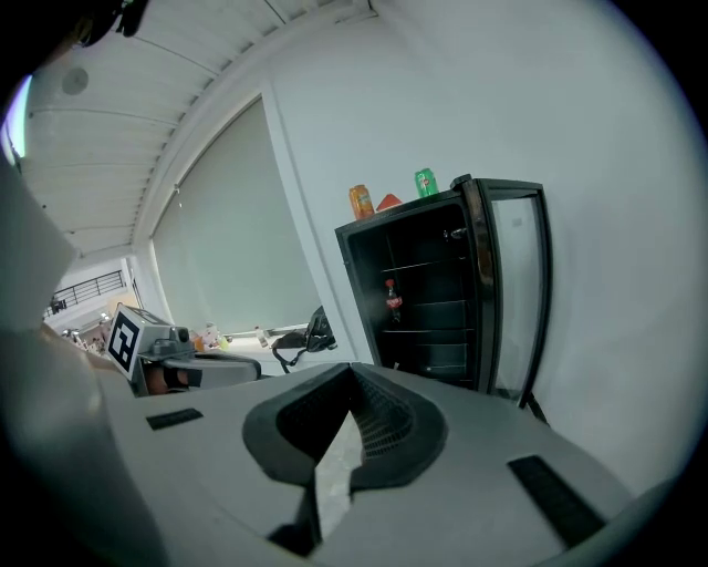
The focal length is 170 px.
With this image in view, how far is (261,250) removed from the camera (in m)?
1.142

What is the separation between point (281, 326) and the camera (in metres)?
1.321

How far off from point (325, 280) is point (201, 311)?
6.581ft

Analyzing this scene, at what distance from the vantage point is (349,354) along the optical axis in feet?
3.420

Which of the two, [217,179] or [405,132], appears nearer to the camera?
[405,132]

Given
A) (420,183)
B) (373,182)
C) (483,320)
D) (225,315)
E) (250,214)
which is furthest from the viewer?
(225,315)

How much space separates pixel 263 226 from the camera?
3.529ft

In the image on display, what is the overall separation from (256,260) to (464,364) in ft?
5.020

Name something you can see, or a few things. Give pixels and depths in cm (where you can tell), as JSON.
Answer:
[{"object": "red-labelled bottle", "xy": [392, 299], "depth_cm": 60.2}, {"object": "watermelon slice", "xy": [389, 203]}, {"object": "green can", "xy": [427, 184], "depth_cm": 45.5}, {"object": "orange can", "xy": [361, 200], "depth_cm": 50.0}]

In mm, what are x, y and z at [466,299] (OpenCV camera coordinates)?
(484, 76, 640)

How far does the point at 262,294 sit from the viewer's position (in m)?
1.266

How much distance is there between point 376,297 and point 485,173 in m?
0.700

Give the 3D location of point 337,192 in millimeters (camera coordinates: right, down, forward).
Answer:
(-79, -450, 779)

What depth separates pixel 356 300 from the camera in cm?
54.7

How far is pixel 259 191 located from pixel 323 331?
108.1cm

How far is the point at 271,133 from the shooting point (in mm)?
777

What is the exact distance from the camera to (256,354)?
1.335m

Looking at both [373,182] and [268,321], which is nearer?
[373,182]
